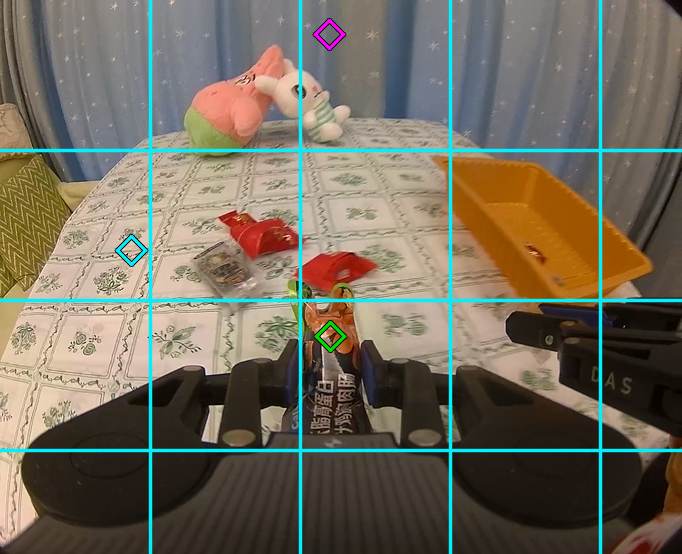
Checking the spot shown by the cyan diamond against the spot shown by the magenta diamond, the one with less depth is the spot shown by the cyan diamond.
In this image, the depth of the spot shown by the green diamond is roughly 5.6 inches.
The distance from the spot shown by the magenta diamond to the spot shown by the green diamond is 32.9 inches.
